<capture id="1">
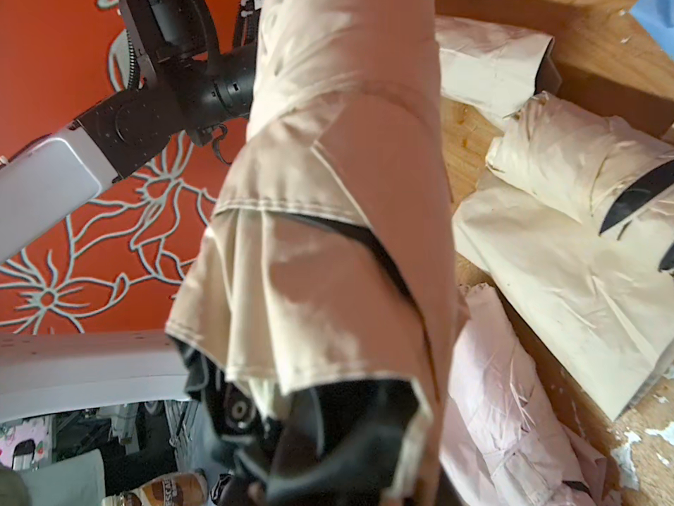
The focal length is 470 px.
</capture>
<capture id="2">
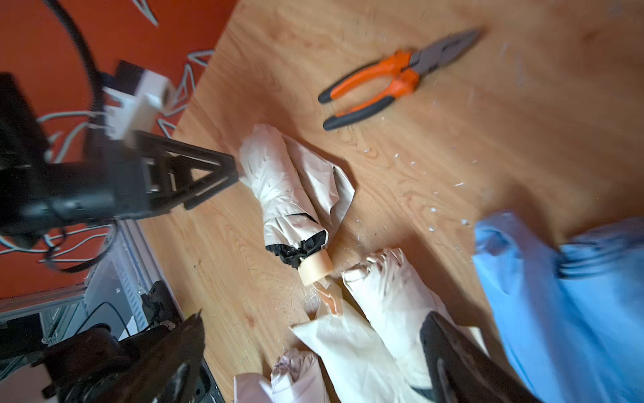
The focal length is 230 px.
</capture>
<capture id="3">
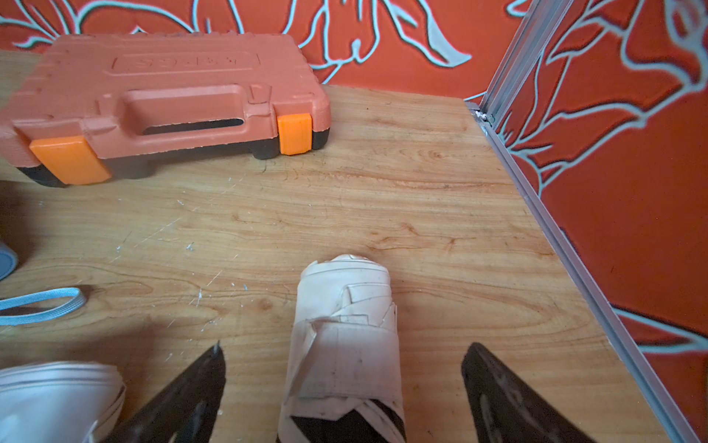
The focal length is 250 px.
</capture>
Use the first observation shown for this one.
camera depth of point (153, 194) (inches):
28.2
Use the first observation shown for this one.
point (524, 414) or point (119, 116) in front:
point (524, 414)
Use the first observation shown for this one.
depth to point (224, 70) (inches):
16.4
